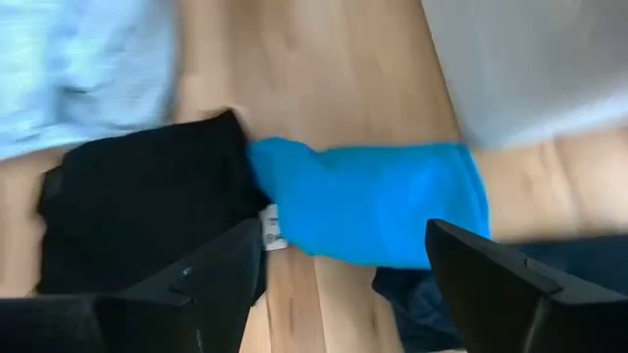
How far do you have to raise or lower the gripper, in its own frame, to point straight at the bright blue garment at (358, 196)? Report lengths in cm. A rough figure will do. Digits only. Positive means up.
-4
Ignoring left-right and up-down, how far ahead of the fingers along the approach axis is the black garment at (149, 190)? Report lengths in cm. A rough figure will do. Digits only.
14
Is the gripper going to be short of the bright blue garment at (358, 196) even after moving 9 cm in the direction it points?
Yes.
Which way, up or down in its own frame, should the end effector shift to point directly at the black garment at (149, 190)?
down
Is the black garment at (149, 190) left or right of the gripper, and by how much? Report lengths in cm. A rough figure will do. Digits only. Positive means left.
+15
